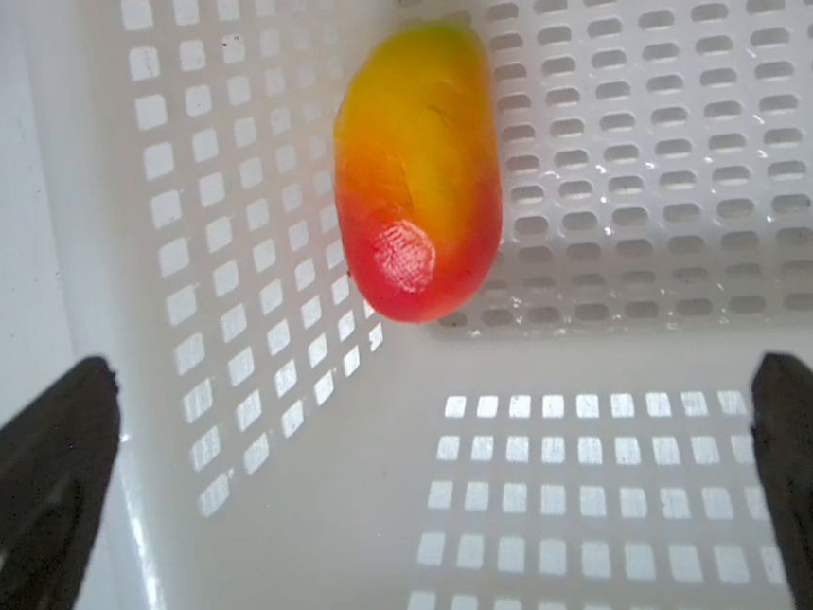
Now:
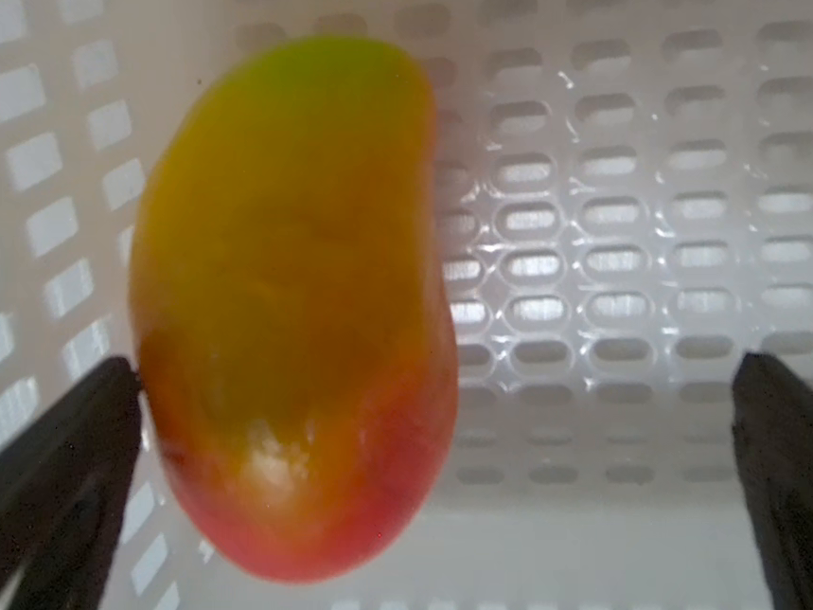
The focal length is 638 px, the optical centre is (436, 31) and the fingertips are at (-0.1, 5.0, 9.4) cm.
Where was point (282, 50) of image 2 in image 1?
[427, 23]
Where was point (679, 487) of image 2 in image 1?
[675, 318]
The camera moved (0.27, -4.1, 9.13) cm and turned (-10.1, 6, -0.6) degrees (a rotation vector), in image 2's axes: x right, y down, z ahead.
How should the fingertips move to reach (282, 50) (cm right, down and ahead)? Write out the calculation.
Match in image 1: (427, 23)
Lens distortion: small
Without the rotation = (427, 23) rotated by (10.1, -6, 0.6) degrees = (360, -92)
Disparity in y = -92 − 50 = -142 px
Pixels from centre = -92 − 31 = -123 px
Depth = (focal length × move down − pixels from centre × move ahead) ÷ disparity = (638 × (-4.1) − (-123) × 9.13) ÷ (-142) = (-2615.8 − (-1122.99)) ÷ (-142) = -1492.81 ÷ (-142) = 10.5 cm
Right of the camera = (x − centre x) × depth ÷ focal length = (282 − 436) × 10.5 ÷ 638 = -2.5 cm
Down from the camera = (y − centre y) × depth ÷ focal length = (50 − 31) × 10.5 ÷ 638 = 0.3 cm
From the fingertips = (right, down, depth) − fingertips = (-2.5, 0.3, 10.5) − (-0.1, 5.0, 9.4) = (-2.4, -4.7, 1.1) cm
Between the fingers? no
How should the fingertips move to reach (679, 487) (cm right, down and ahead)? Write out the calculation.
Match in image 1: (675, 318)
Lens distortion: small
Without the rotation = (675, 318) rotated by (10.1, -6, 0.6) degrees = (588, 187)
Disparity in y = 187 − 487 = -300 px
Pixels from centre = 187 − 31 = 156 px
Depth = (focal length × move down − pixels from centre × move ahead) ÷ disparity = (638 × (-4.1) − 156 × 9.13) ÷ (-300) = (-2615.8 − 1424.28) ÷ (-300) = -4040.08 ÷ (-300) = 13.5 cm
Right of the camera ≈ 5.1 cm
Down from the camera ≈ 9.1 cm
From the fingertips = (right, down, depth) − fingertips = (5.1, 9.1, 13.5) − (-0.1, 5.0, 9.4) = (5.2, 4.1, 4.1) cm
Between the fingers? no
